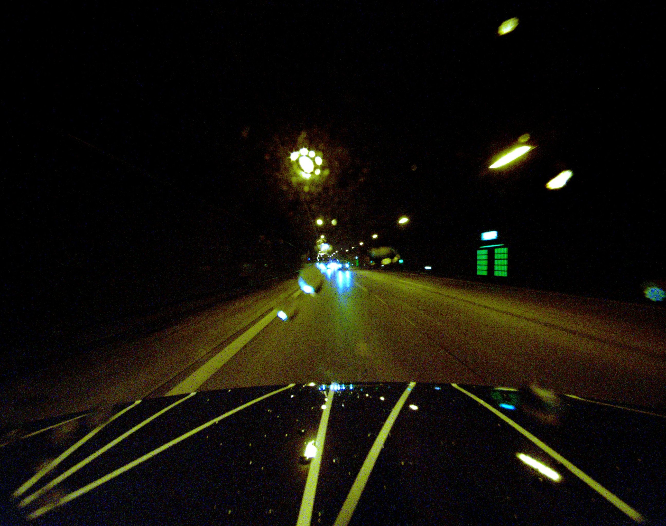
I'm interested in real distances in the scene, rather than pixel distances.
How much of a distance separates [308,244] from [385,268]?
15.4 m

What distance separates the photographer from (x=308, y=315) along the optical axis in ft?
24.7

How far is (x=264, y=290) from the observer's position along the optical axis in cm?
1531

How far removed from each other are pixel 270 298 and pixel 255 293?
8.25ft

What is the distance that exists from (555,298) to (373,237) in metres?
24.8

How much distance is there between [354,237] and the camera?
3283 cm

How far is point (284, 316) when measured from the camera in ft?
24.7

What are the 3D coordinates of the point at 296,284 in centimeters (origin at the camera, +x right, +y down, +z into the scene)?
(-302, 150, 1884)

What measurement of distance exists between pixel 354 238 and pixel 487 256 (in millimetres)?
19641

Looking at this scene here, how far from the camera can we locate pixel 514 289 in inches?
447

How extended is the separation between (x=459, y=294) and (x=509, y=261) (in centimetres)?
610

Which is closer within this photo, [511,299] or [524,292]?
[511,299]

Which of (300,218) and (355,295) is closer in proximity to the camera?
(355,295)

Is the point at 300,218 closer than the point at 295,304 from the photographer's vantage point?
No

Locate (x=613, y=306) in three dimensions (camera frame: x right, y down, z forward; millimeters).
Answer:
(8453, 1239, 7080)

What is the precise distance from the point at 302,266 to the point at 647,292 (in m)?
45.0

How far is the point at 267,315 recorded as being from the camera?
768 cm

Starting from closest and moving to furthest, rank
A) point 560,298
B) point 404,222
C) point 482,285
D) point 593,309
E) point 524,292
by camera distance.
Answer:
point 593,309
point 560,298
point 524,292
point 482,285
point 404,222

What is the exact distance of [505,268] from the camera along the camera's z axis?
14154mm

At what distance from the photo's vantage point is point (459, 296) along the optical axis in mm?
10029

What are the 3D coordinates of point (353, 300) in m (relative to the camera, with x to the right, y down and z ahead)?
(0.83, 1.48, 10.08)

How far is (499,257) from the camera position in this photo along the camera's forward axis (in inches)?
581

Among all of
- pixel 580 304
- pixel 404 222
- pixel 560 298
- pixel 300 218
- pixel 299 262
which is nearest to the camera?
pixel 580 304
